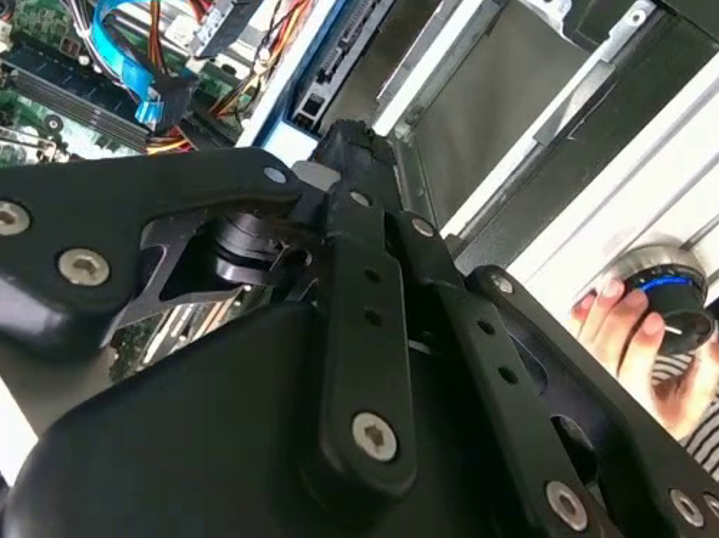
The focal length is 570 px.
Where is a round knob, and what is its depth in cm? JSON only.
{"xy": [668, 273], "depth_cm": 39.7}
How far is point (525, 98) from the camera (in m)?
0.240
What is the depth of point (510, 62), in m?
0.272
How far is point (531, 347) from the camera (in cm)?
10.9
